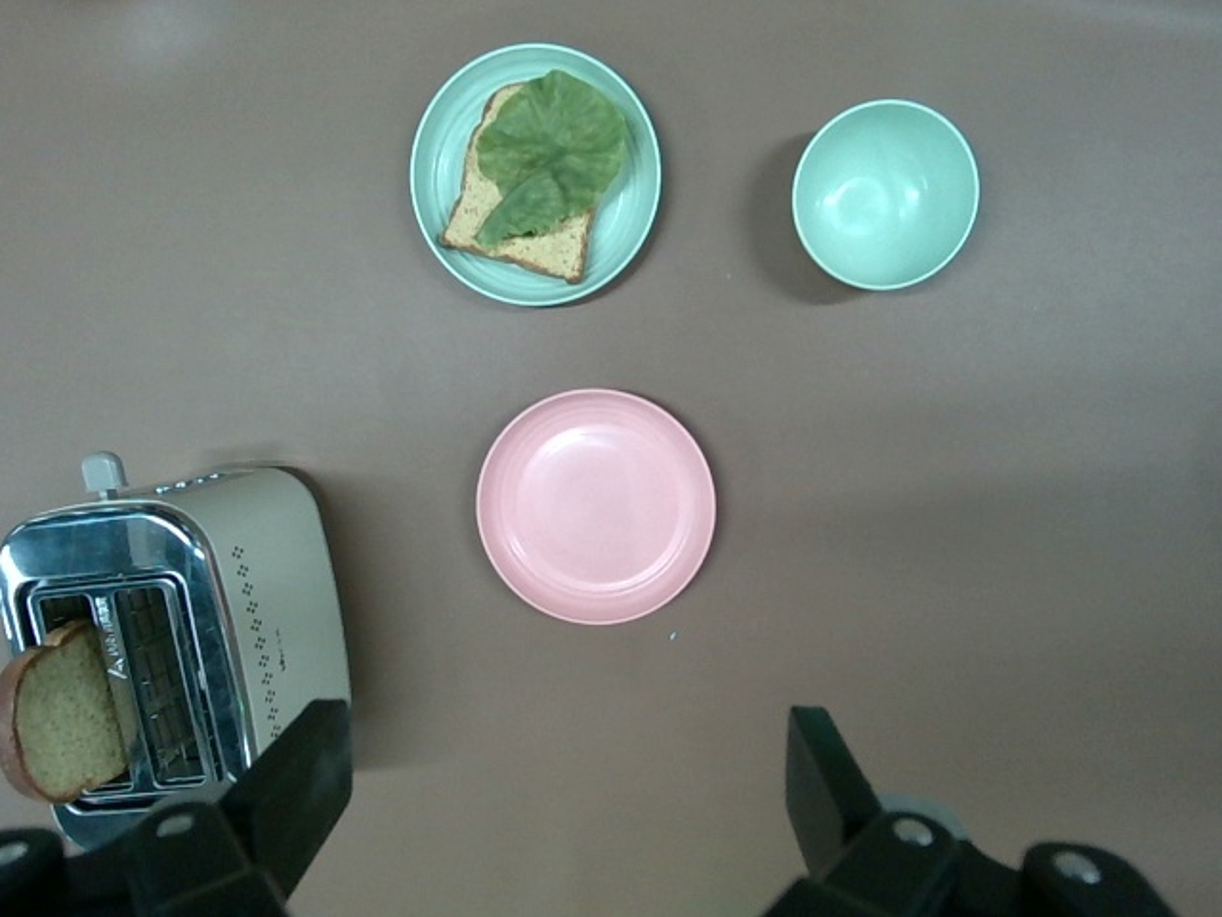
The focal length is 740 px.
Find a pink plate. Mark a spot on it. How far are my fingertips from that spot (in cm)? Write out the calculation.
Where the fingertips would meet: at (570, 746), depth ≈ 16.4 cm
Pink plate: at (596, 507), depth ≈ 63.4 cm
Ahead = object depth - fingertip depth = 63.4 - 16.4 = 47.0 cm
Right of the fingertips ≈ -0.7 cm
Down from the fingertips ≈ -2.8 cm
Distance = √(ahead² + right² + down²) = √(47.0² + (-0.7)² + (-2.8)²) = 47.1 cm
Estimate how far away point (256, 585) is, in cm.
52.3
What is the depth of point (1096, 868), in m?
0.095
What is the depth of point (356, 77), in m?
0.601
